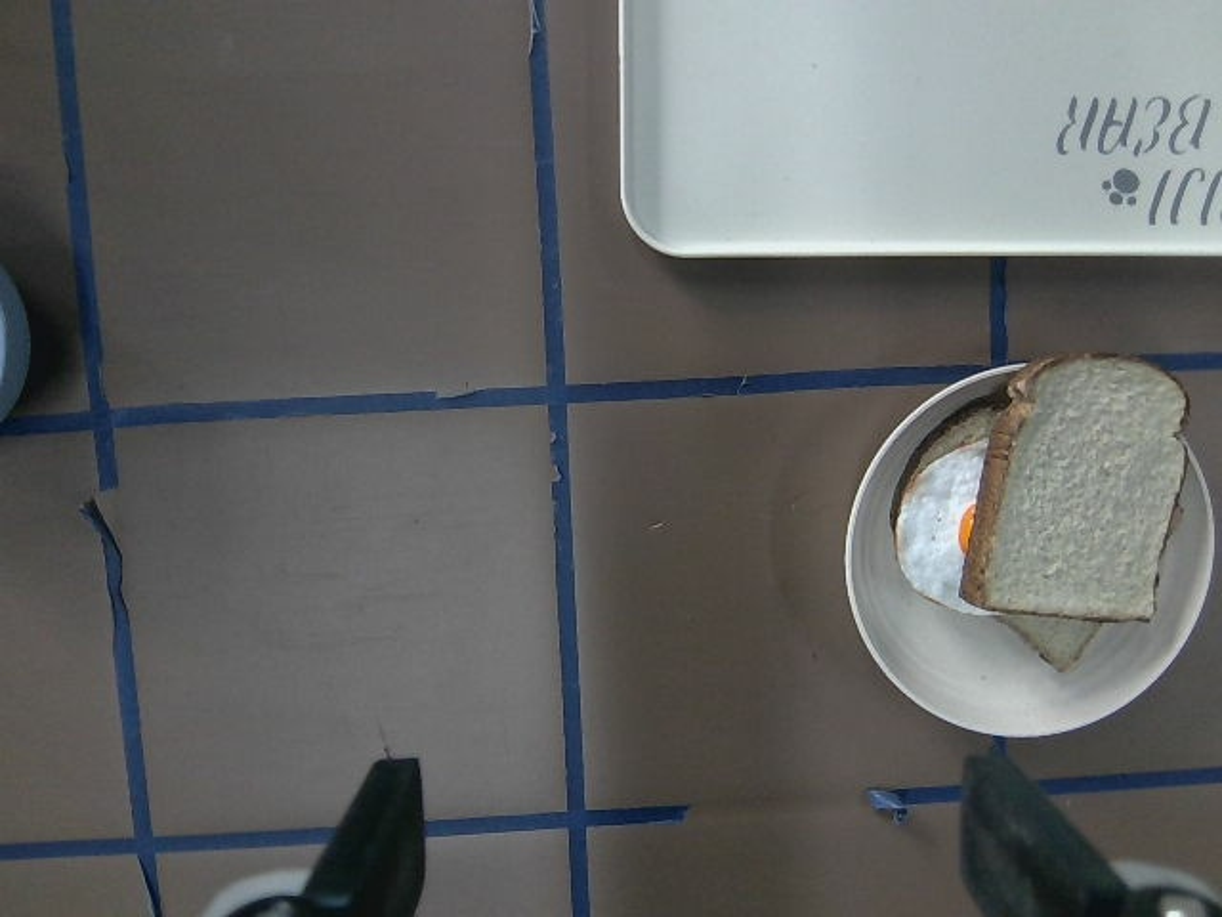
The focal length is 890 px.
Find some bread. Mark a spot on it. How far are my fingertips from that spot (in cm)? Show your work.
Where the fingertips would meet: at (684, 779), depth ≈ 16.0 cm
Bread: at (1083, 463), depth ≈ 44.6 cm
Ahead = object depth - fingertip depth = 44.6 - 16.0 = 28.6 cm
Right of the fingertips ≈ 22.3 cm
Down from the fingertips ≈ -5.7 cm
Distance = √(ahead² + right² + down²) = √(28.6² + 22.3² + (-5.7)²) = 36.7 cm
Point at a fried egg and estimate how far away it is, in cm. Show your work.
Pixel: (936, 520)
Edges: (940, 460), (943, 605)
Apparent size = √((943 - 940)² + (605 - 460)²) = 145 px
Physical size ≈ 7.7 cm
Depth = focal length · physical size / apparent size = 890 · 7.7 / 145 = 47.3 cm
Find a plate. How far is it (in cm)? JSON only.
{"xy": [969, 669], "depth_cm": 49.3}
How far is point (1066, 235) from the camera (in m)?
0.474
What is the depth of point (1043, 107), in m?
0.466
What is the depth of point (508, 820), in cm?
49.9
